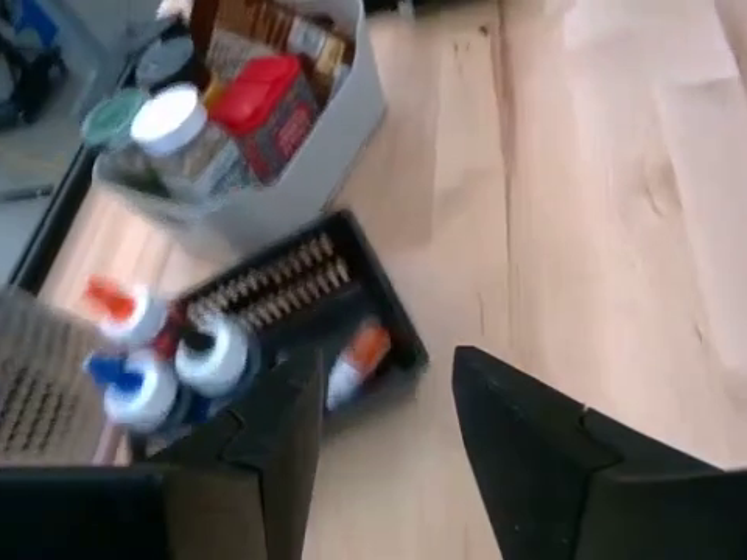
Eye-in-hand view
What gripper opening do I need for the red can?
A) 0.38 m
B) 0.20 m
C) 0.06 m
D) 0.11 m
=> C) 0.06 m
